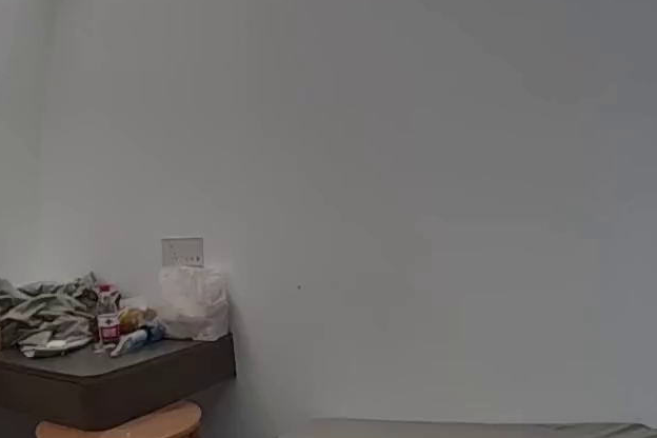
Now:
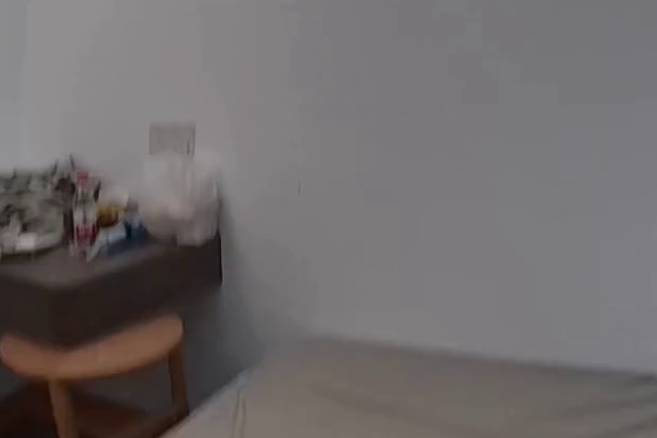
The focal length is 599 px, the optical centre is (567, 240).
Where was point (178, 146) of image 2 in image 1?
[188, 257]
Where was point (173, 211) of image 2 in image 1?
[187, 313]
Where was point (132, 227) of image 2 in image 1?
[151, 330]
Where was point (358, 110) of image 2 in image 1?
[344, 210]
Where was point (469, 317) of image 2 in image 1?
[461, 388]
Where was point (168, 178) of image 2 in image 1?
[181, 285]
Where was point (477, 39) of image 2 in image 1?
[442, 137]
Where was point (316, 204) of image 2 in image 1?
[315, 299]
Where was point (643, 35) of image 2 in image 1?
[587, 115]
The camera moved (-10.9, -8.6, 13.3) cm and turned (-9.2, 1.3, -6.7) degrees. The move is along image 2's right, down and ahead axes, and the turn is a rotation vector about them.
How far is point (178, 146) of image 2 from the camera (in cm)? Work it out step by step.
In image 1: (188, 257)
Lens distortion: too large to triangulate
Estimated depth ≈ 146.5 cm
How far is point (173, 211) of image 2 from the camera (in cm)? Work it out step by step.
In image 1: (187, 313)
Lens distortion: too large to triangulate
Estimated depth ≈ 133.8 cm
